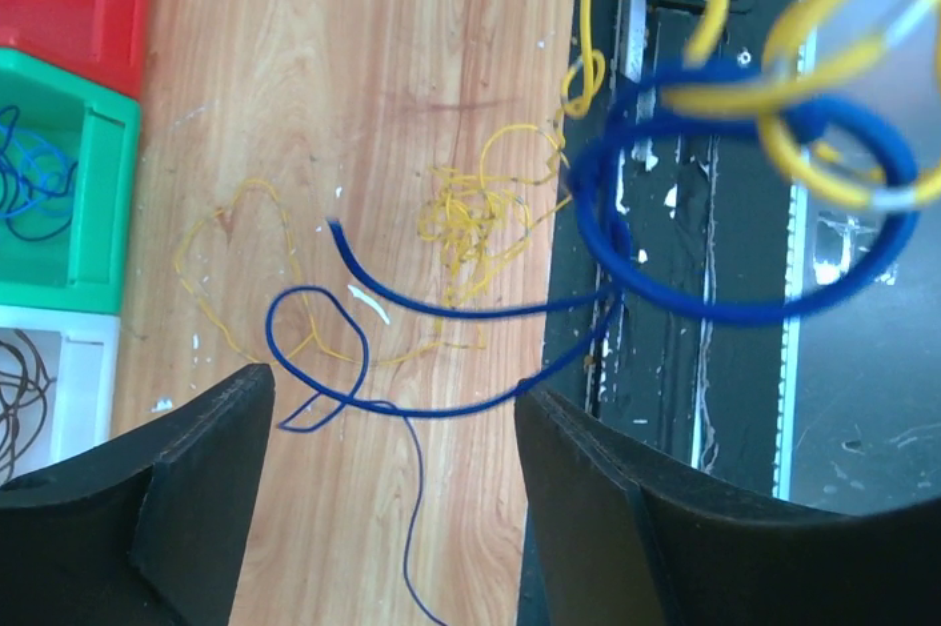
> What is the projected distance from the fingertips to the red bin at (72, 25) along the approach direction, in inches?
10.8in
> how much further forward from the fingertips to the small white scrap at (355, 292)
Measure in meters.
0.154m
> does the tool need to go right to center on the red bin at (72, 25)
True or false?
false
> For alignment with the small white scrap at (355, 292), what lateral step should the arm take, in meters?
left by 0.027m
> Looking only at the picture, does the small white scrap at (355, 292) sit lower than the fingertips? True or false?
false
